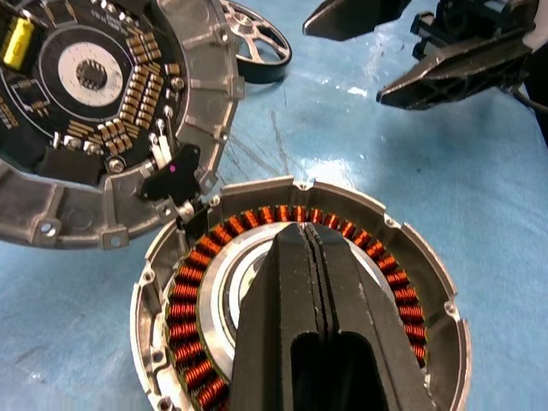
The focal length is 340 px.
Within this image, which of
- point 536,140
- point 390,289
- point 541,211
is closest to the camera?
point 390,289

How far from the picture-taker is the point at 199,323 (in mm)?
96

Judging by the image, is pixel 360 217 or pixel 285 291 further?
pixel 360 217

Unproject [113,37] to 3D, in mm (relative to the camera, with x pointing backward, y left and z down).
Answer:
(-91, 43, -46)

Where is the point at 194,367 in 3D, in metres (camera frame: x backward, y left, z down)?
(-0.090, 0.021, 0.043)

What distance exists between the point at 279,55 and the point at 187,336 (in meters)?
0.215

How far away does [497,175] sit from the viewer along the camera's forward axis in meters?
0.208

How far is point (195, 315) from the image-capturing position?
0.320 feet

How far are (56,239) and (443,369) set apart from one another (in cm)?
11.0

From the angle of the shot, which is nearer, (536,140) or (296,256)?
(296,256)

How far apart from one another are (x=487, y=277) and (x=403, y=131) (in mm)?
109

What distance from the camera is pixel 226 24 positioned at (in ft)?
0.346

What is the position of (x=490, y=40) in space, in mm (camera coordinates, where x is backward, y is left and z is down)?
(-151, -98, -76)

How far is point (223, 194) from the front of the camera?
12.1 cm

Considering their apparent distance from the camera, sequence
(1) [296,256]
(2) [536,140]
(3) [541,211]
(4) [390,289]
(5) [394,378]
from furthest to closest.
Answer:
(2) [536,140], (3) [541,211], (4) [390,289], (1) [296,256], (5) [394,378]

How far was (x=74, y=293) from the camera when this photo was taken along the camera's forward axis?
120 millimetres

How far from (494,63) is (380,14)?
0.079 meters

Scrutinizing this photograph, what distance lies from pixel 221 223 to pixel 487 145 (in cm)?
20.3

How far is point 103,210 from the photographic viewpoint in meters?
0.094

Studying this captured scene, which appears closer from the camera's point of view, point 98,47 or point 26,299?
point 98,47

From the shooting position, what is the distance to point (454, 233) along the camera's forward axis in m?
0.169

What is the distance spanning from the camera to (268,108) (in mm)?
217
